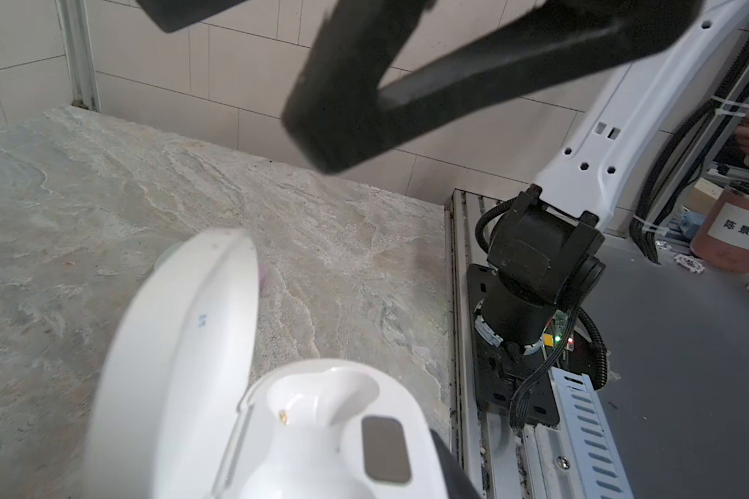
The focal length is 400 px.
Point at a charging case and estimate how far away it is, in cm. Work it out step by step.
Location: (255, 480)
Endpoints: (96, 392), (409, 392)
Apparent size = 409 - 96 = 313 px
Actual size ≈ 5.5 cm
Distance from the camera = focal length * actual size / apparent size = 400 * 5.5 / 313 = 7.0 cm
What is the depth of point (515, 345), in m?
0.401
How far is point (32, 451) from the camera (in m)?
0.267
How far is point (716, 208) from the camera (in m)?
0.612
